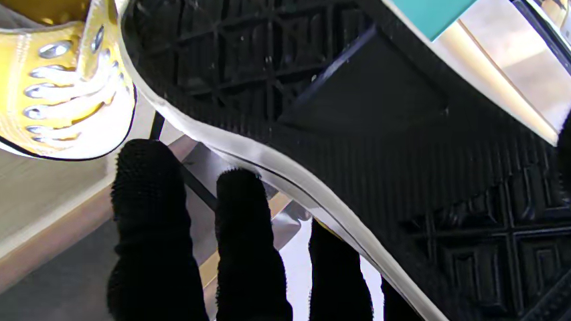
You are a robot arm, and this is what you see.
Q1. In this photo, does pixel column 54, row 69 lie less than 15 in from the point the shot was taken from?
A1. Yes

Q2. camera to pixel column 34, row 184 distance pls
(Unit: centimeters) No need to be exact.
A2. Around 35 cm

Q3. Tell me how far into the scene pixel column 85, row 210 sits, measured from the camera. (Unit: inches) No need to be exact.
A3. Around 19 in

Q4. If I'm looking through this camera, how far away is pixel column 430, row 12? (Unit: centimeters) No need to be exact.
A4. Around 39 cm

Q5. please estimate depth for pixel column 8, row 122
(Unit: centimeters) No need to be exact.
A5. Around 18 cm

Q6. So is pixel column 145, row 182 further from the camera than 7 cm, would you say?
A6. Yes

